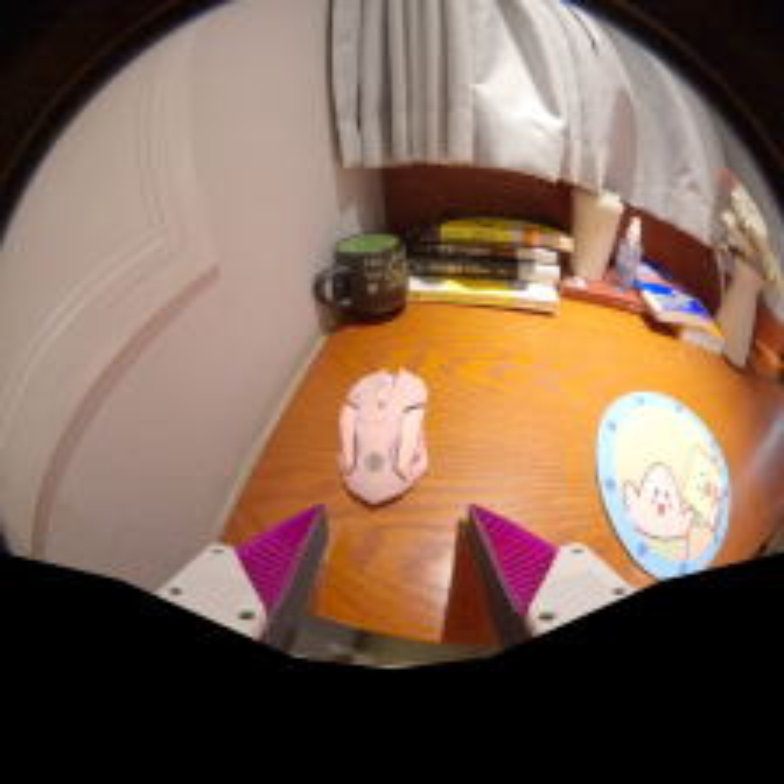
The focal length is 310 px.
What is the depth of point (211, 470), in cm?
20.2
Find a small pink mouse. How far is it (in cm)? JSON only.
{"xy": [383, 442], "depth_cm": 21.3}
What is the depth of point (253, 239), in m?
0.21
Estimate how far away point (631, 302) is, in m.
0.36
